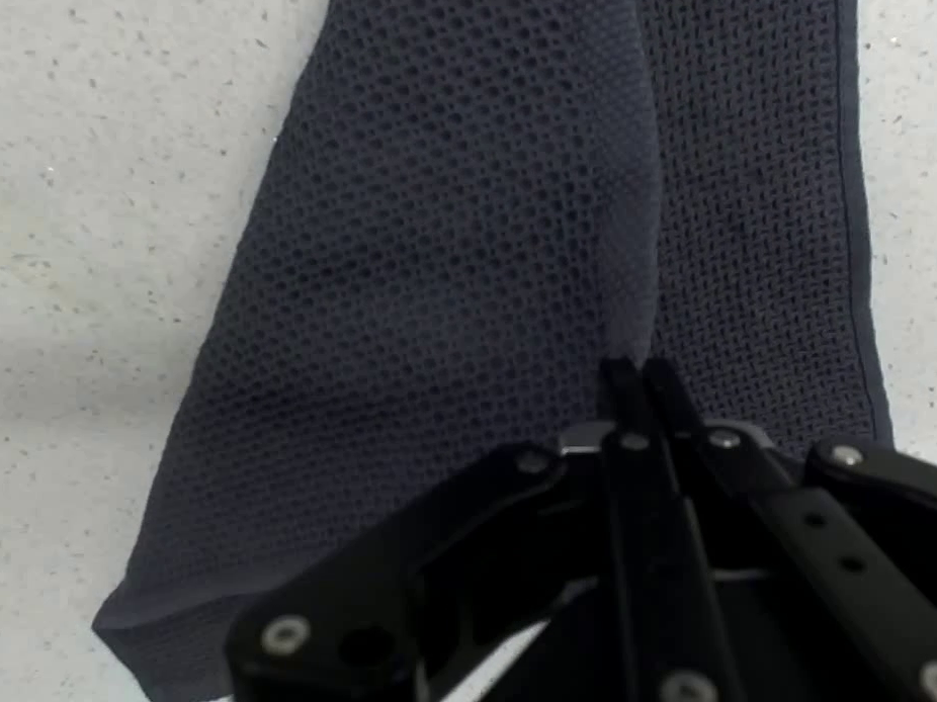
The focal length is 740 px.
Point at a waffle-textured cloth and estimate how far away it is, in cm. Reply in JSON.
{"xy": [562, 194], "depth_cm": 22.5}
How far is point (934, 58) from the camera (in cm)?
23.8
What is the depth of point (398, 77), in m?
0.224
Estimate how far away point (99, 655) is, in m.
0.342
